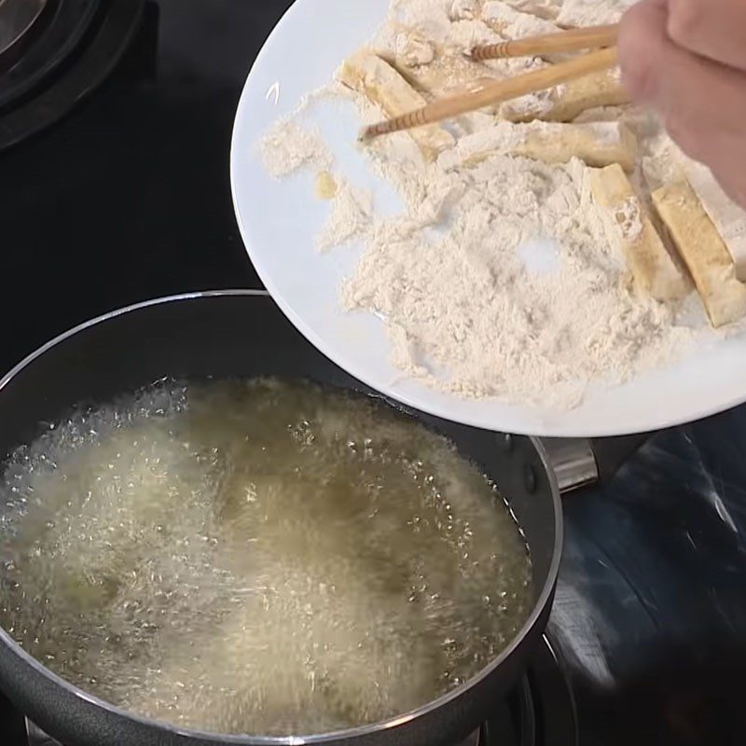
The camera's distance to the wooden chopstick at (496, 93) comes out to 75 cm.
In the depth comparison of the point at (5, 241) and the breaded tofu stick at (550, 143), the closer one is the breaded tofu stick at (550, 143).
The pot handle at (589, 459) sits 82 cm from the camera.
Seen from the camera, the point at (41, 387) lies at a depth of 79 cm.
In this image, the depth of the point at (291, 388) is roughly 85 cm.
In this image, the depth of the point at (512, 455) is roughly 79 cm.
